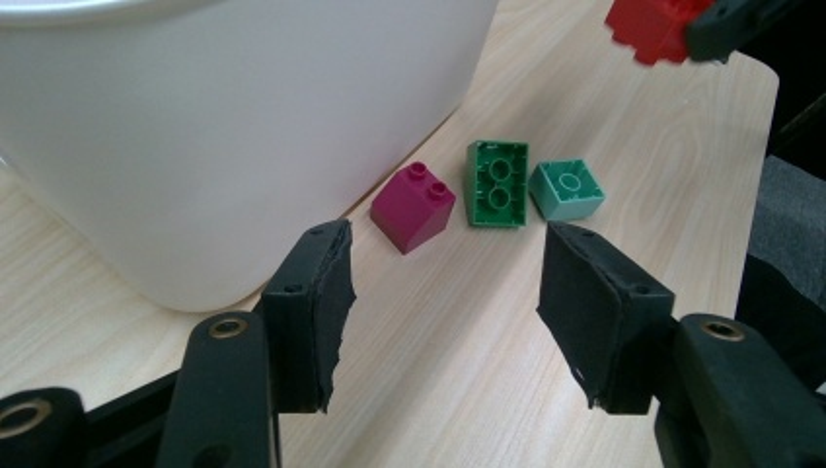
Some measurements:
Considering only horizontal position, should the white bin seen at [225, 127] be moved right or left to be centred in the frame? Answer in JSON.
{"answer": "right"}
To reach the white bin seen at [225, 127], which is stationary, would the magenta brick seen at [415, 207] move closer to the camera or farther from the camera? Answer in JSON.
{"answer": "closer"}
Where the magenta brick seen at [415, 207] is the reference, is the white bin seen at [225, 127] right or left of it in the photo? Answer in JSON.
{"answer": "left"}
Is the magenta brick seen at [415, 207] less than 70 mm wide? Answer in JSON.
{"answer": true}
If the robot picked up the magenta brick seen at [415, 207], which way would it have to carry it in the image to reach the white bin seen at [225, 127], down or up? Answer in JSON.
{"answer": "up"}
